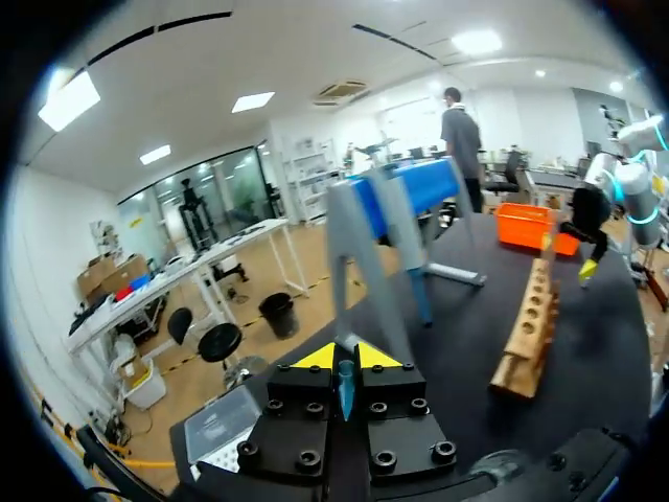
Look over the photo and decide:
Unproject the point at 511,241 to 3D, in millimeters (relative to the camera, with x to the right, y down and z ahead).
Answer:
(501, -63, 531)

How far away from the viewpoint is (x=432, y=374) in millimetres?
280

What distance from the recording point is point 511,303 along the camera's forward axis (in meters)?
0.345

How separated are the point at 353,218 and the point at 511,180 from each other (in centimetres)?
321.8

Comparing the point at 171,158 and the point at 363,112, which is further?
the point at 363,112

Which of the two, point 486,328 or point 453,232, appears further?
point 453,232

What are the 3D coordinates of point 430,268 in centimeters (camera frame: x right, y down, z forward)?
(20.9, 1.6, 52.0)

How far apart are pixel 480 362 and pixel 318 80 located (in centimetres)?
395.1

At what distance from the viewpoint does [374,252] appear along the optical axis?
0.753 ft

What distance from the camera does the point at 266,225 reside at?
1779mm

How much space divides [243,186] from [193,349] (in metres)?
4.615

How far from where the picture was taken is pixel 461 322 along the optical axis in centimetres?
35.4

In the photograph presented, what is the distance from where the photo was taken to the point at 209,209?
4.670 metres

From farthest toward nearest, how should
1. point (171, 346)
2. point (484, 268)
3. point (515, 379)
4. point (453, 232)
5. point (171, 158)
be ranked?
point (171, 158) → point (171, 346) → point (453, 232) → point (484, 268) → point (515, 379)

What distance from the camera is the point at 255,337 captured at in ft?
5.511

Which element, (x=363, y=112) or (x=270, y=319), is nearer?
(x=270, y=319)

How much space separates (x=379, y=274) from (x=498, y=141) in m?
5.390

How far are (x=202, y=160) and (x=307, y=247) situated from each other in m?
3.790

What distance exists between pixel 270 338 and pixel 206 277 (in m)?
1.719

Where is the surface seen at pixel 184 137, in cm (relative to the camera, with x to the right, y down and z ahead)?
(-303.6, -234.9, 286.2)

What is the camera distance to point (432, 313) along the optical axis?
400 mm

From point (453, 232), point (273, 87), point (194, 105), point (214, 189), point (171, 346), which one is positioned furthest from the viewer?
point (214, 189)

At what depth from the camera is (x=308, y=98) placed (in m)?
3.447
